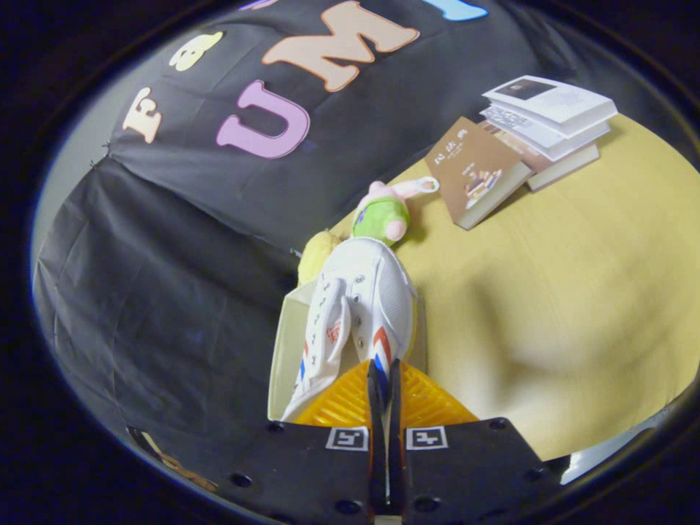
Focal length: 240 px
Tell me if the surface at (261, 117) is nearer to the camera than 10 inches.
No

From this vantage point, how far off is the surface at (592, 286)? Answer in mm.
168 millimeters

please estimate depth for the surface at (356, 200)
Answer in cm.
88.2 centimeters

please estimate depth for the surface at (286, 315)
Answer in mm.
431 millimeters

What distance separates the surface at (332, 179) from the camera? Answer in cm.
81.4 centimeters

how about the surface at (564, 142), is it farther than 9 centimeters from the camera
Yes

